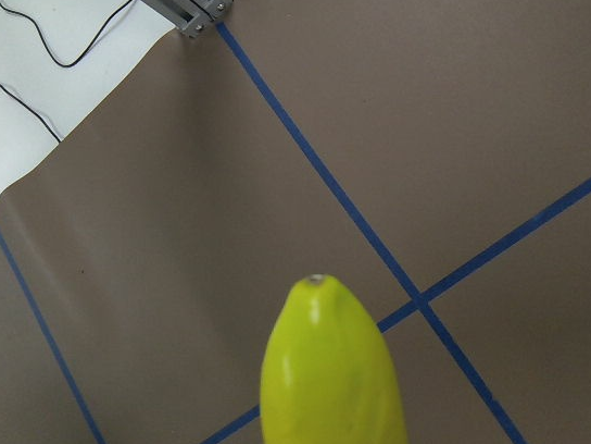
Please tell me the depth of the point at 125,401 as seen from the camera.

approximately 57.9cm

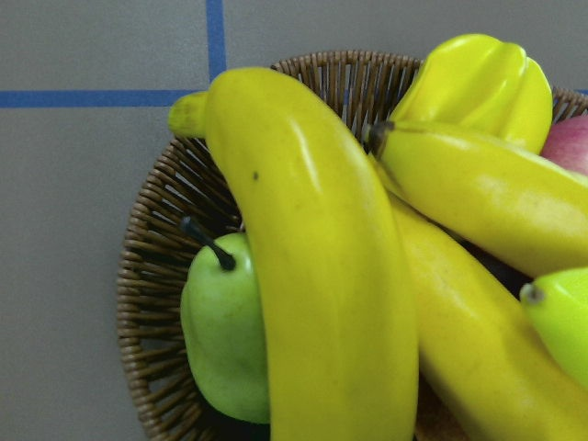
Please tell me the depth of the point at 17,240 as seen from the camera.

approximately 20.8cm

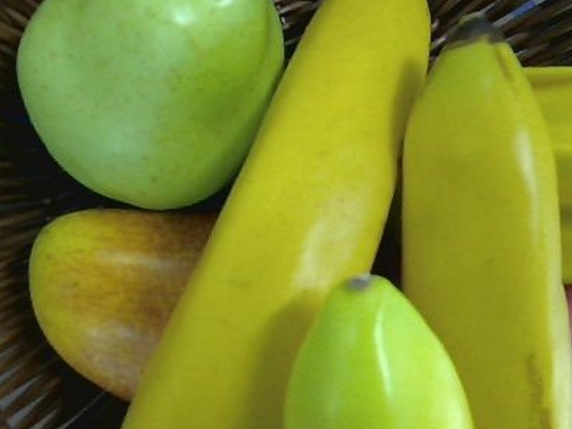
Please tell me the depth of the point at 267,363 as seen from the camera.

approximately 14.1cm

